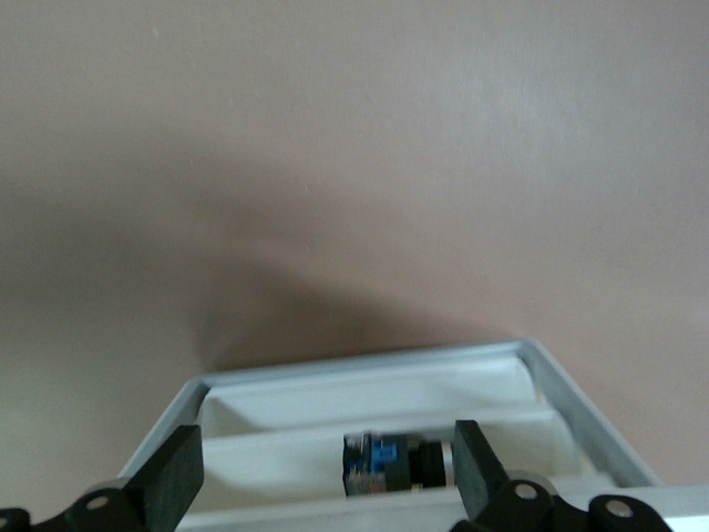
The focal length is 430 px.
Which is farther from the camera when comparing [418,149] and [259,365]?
[259,365]

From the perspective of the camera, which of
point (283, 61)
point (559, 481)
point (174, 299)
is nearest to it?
point (559, 481)

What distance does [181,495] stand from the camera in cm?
13.2

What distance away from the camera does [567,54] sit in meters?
0.279

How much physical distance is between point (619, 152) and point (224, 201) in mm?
284

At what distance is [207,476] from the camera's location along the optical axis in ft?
0.905

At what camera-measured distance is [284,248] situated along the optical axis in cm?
32.8

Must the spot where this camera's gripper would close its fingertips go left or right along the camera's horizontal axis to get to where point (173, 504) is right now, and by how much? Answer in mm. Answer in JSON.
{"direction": "left", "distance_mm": 45}

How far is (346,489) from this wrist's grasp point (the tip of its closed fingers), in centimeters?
10.7

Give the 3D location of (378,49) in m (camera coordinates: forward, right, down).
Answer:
(0.282, 0.014, -0.147)

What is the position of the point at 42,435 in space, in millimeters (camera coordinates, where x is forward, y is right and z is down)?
(392, -291, 151)

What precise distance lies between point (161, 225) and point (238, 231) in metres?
0.060

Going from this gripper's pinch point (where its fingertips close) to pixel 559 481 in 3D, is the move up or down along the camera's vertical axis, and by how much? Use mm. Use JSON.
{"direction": "down", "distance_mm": 41}

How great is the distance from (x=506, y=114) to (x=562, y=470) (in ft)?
0.754

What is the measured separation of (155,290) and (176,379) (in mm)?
82

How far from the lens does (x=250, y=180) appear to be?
1.025 ft

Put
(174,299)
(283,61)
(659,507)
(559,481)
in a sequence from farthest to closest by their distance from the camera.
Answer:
(174,299)
(283,61)
(559,481)
(659,507)

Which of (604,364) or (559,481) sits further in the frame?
(604,364)

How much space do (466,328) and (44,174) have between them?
13.46 inches

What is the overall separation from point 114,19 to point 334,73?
14.9 centimetres

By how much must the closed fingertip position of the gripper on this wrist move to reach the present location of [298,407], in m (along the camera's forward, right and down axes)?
(0.172, -0.036, 0.045)

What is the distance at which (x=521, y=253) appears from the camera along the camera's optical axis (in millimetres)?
321

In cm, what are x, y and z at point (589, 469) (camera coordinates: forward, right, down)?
(23.2, 12.7, 10.8)

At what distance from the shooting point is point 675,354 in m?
0.340

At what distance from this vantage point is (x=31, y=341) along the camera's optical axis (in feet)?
1.188

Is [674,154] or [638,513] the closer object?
[638,513]

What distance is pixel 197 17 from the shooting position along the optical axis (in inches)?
11.03
